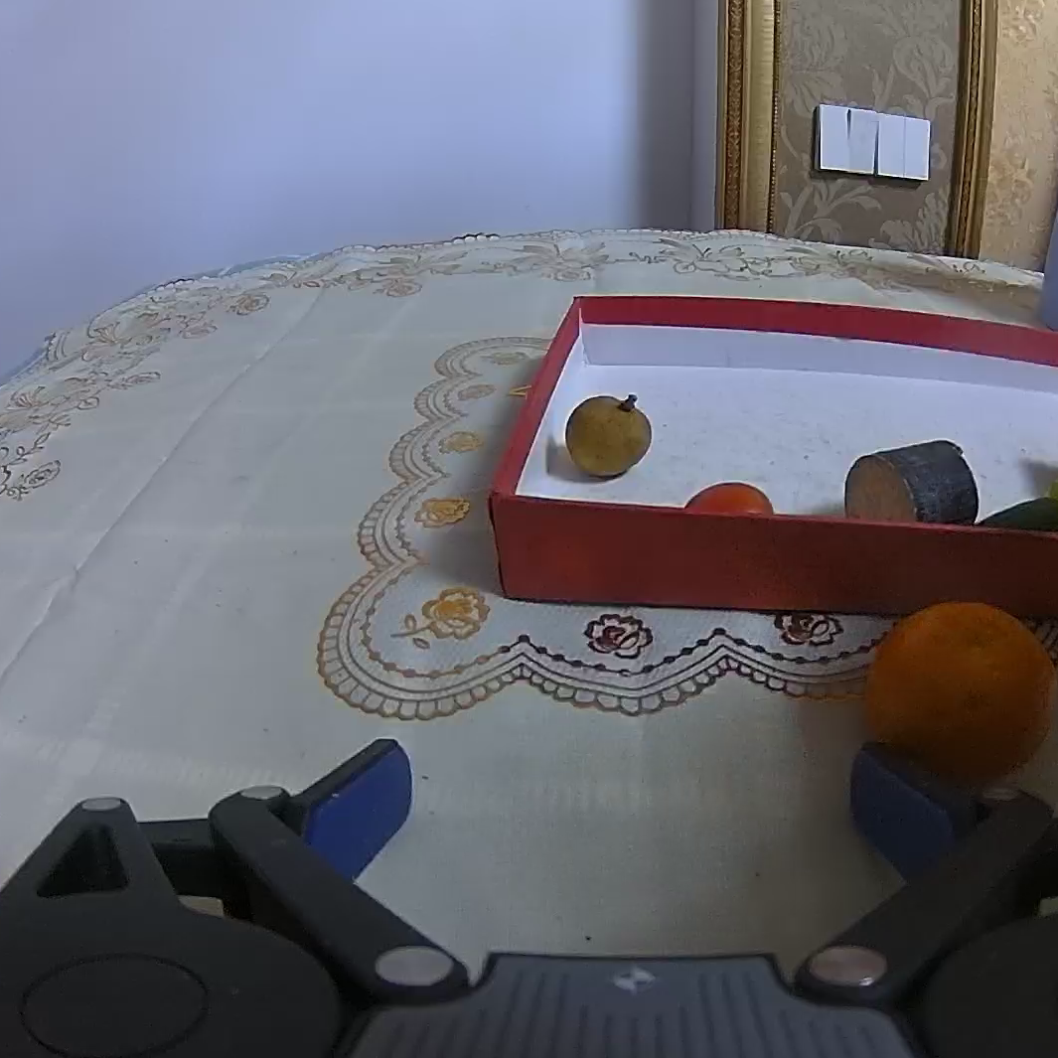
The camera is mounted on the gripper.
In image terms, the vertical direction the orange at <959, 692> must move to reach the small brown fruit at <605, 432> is up.
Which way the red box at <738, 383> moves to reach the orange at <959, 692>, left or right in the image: right.
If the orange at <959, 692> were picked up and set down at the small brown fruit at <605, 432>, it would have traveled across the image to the left.
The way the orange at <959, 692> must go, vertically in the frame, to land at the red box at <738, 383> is up.
